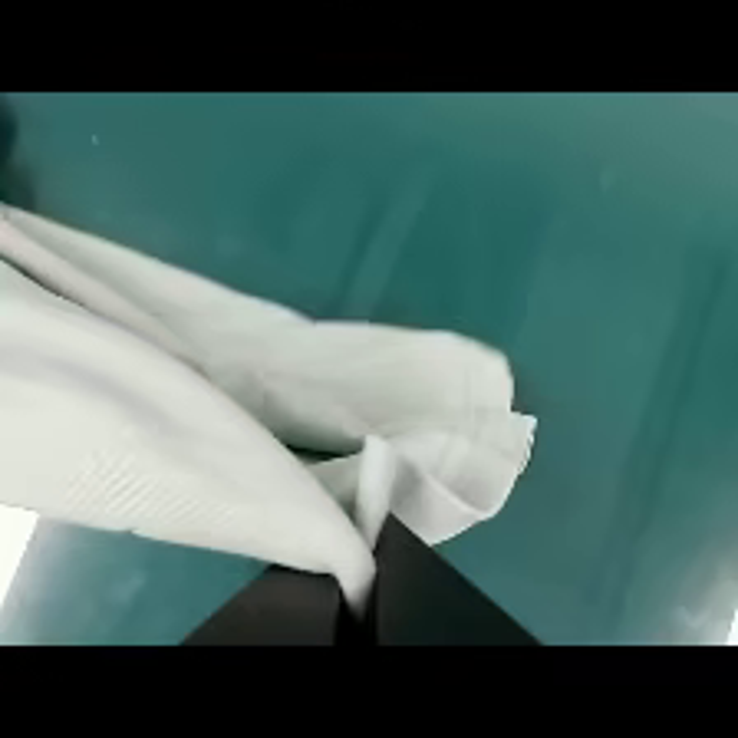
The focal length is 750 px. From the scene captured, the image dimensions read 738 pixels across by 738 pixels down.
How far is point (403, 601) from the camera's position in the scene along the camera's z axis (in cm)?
12.1
